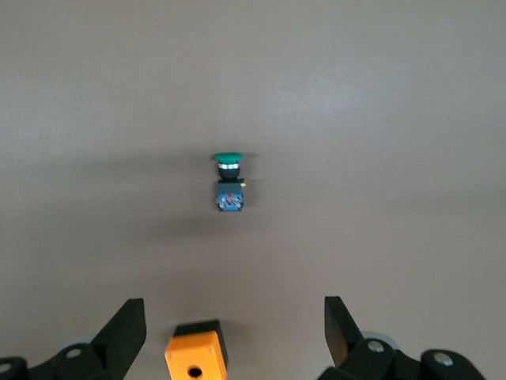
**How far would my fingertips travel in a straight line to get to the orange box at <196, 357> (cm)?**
32.7 cm.

